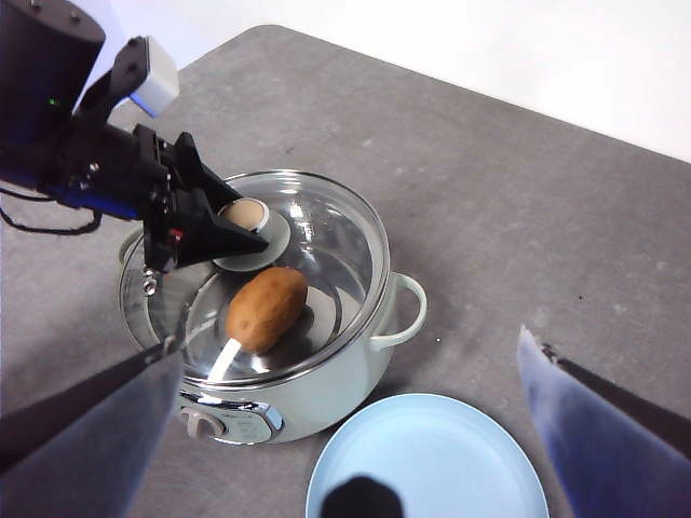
**Question:** How long is the potato? Reply in plain English.
**Answer:** Estimated 8.7 centimetres.

**Question:** depth from camera for the potato
Reply in plain English.
**Answer:** 45.3 centimetres.

**Question:** I want to know how far the lid at (336,248) is from the plate at (432,465). Reply in plain English.
**Answer:** Somewhere around 22.8 centimetres.

**Question:** What's the potato's width? Reply in plain English.
**Answer:** I'd say 6.0 centimetres.

**Question:** How far from the camera would you say the plate is? Reply in plain English.
**Answer:** It's roughly 44.6 centimetres from the lens.

